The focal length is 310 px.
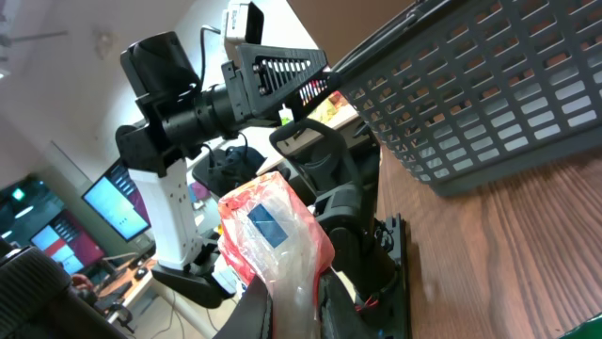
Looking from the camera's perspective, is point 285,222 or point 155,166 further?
point 155,166

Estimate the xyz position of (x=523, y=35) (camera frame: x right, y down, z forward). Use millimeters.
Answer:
(257, -152, 344)

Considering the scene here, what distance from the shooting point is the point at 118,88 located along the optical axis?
2.676 m

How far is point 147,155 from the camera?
0.372 meters

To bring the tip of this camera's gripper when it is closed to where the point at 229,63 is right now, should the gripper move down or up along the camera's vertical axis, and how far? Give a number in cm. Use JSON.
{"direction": "up", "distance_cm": 13.5}

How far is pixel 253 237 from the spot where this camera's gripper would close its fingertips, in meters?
0.020

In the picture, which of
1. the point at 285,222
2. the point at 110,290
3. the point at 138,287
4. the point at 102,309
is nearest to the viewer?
the point at 285,222

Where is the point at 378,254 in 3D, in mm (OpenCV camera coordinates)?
(97, 103, 366)

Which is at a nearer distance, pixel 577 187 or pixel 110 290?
pixel 577 187

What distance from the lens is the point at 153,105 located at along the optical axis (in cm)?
34.5

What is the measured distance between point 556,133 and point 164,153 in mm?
506

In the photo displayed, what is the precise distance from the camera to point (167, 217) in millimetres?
427

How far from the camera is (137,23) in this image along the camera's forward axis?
96.21 inches

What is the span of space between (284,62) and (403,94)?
216 mm

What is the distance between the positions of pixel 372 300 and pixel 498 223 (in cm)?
19.5

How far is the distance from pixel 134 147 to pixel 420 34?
377 millimetres

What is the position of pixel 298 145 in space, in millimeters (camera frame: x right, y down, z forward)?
(4, -155, 2051)

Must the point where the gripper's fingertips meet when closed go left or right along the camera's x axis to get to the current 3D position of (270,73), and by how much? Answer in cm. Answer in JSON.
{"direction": "left", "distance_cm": 2.5}

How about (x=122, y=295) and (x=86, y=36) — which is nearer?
(x=122, y=295)

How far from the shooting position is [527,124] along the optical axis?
0.400 meters

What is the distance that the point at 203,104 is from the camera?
1.093 ft

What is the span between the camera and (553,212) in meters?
0.358

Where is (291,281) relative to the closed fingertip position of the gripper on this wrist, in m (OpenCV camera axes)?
(-0.002, -0.005, -0.014)

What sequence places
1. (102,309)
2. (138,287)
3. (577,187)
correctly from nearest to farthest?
(577,187)
(102,309)
(138,287)

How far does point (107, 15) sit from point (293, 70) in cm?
288.4

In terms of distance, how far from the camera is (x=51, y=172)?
310.8 cm

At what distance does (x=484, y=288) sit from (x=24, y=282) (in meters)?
0.394
